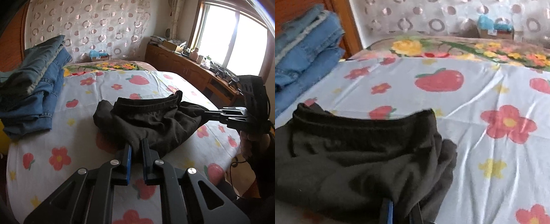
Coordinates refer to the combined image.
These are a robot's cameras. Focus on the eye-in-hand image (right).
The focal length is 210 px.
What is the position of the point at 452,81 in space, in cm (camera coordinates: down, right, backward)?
(-4.8, 6.3, -31.8)

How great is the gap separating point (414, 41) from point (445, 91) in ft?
3.760

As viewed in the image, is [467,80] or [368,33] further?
[368,33]

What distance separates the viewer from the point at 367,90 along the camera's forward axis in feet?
1.111

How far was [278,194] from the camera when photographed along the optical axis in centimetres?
14.1

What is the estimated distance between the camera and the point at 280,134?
0.211 m

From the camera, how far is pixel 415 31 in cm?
206.6

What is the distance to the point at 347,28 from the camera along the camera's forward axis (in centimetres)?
206.8

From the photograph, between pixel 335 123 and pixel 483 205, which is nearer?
pixel 483 205

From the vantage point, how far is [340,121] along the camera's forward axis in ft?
0.638

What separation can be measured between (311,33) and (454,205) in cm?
41.1

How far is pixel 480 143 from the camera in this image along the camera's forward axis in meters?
0.208

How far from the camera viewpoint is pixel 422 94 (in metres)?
0.299

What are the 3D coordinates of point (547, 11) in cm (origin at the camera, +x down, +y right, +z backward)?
(-96.4, 120.3, -139.8)

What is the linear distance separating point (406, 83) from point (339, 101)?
0.114 meters

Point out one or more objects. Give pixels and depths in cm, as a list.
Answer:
- bed [521, 170]: 17.1 cm

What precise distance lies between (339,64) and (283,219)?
1.310 ft

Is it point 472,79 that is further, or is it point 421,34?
point 421,34
